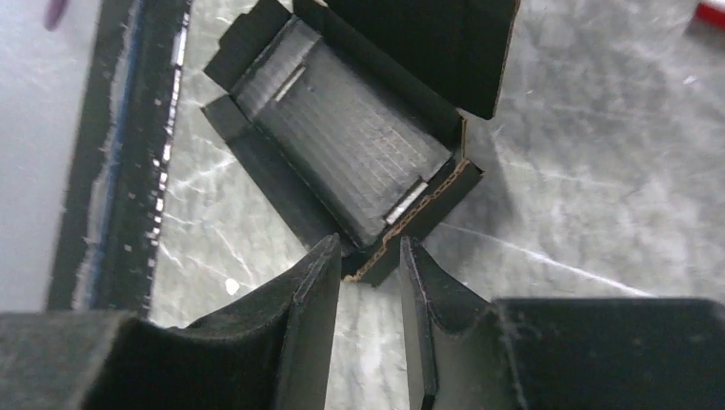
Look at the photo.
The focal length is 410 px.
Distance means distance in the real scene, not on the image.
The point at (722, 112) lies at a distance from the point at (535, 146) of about 7.8 centimetres.
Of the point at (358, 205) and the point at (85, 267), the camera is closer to the point at (358, 205).
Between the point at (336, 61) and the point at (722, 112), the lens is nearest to the point at (722, 112).
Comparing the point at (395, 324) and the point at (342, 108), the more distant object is the point at (342, 108).
